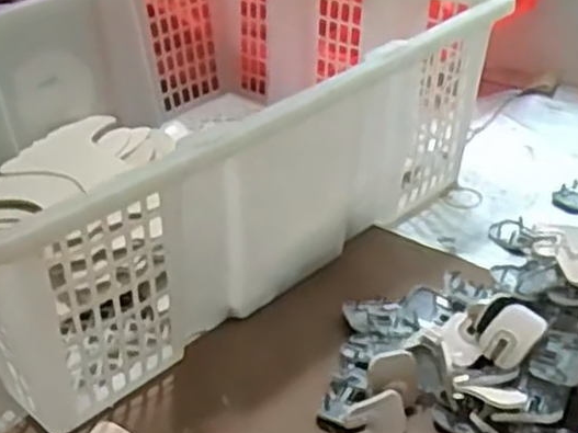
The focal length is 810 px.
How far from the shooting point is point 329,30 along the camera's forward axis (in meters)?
0.810

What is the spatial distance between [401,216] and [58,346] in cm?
33.5

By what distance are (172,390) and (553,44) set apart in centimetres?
57.2

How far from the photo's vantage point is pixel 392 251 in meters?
0.661

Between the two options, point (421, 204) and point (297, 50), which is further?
point (297, 50)

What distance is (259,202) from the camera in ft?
1.735

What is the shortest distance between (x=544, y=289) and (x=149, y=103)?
45.1 cm

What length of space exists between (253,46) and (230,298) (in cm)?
39.2

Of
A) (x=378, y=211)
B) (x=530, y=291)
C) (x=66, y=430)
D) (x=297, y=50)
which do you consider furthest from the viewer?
(x=297, y=50)

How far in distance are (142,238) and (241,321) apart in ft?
0.469

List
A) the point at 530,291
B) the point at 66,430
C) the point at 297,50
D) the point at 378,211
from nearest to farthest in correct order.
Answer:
1. the point at 66,430
2. the point at 530,291
3. the point at 378,211
4. the point at 297,50

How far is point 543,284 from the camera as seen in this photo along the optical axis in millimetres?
539

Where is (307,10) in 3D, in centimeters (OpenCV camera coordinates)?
(1.7, -19.8, 79.5)

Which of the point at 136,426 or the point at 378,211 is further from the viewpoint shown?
the point at 378,211

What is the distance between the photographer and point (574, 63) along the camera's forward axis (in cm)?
87.9

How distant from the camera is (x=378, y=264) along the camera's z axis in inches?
25.40

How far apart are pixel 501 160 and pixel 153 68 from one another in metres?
0.352

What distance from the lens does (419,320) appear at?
0.564 meters

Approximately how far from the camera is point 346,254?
25.71 inches

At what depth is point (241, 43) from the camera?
87.7 cm

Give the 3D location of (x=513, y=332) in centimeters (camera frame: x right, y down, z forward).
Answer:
(13.7, 7.2, 51.8)

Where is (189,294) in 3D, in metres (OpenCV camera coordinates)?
(-0.065, 0.051, 0.525)

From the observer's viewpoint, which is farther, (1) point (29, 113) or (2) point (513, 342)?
(1) point (29, 113)
